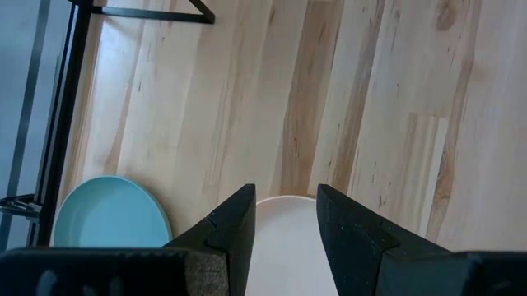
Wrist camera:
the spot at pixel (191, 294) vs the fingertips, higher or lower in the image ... lower
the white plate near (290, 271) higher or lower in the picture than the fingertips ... lower
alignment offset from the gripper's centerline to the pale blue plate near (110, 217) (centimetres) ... left: 23 / down: 16
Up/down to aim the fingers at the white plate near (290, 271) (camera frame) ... down
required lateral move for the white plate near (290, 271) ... right
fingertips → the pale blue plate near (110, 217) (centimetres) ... 36
